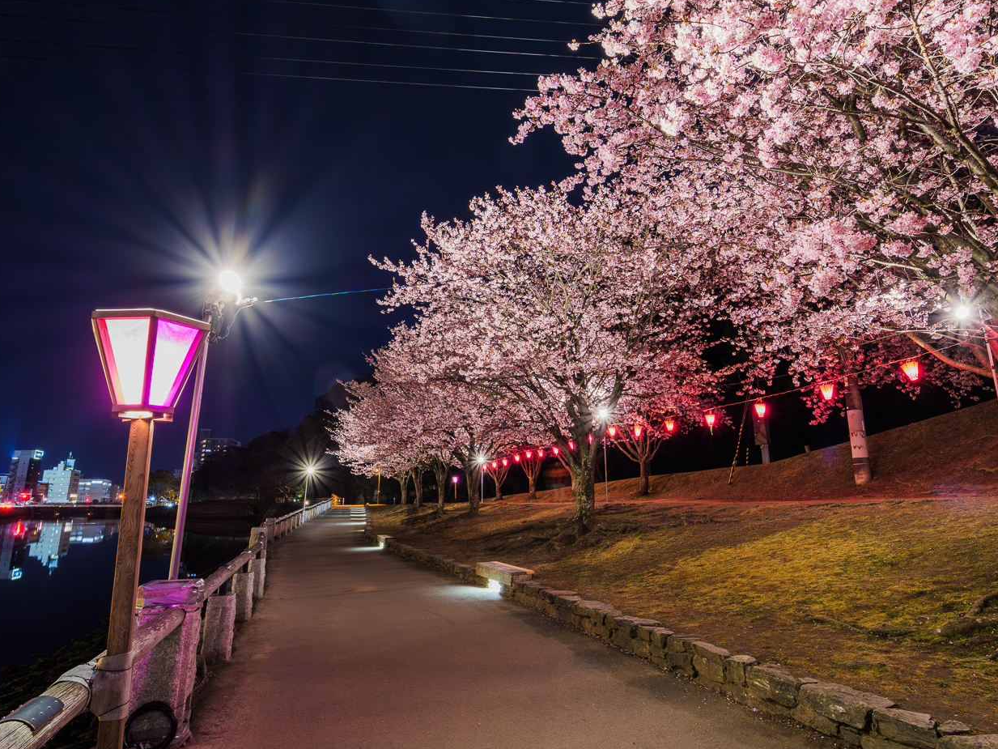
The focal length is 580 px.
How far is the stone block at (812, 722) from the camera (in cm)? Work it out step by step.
Edges: (792, 709), (838, 733)
Actual size: about 43.4 cm
Apparent size = sqrt((838 - 792)^2 + (733 - 709)^2) = 52 px
Distance from the camera = focal length * actual size / apparent size = 580 * 43.4 / 52 = 484.1 cm
